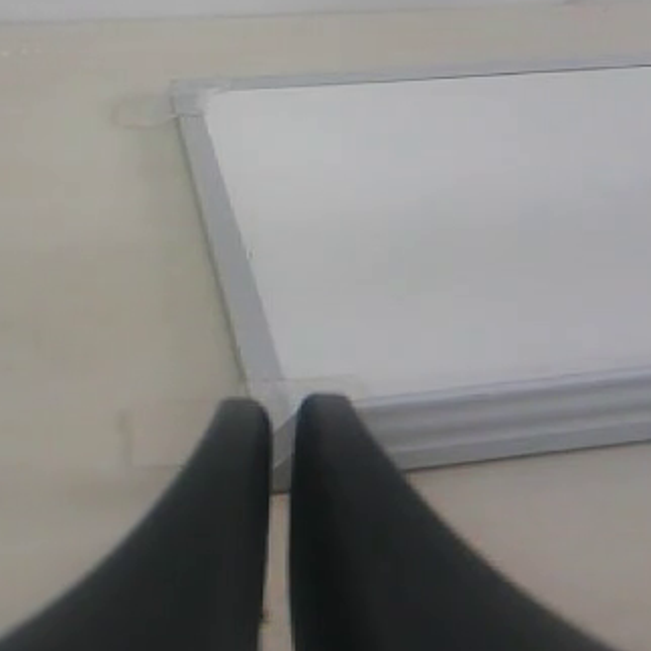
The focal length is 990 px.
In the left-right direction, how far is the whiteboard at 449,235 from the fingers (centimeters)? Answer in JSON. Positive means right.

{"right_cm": 7.1}

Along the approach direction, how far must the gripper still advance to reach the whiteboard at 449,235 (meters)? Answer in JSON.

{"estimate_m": 0.319}

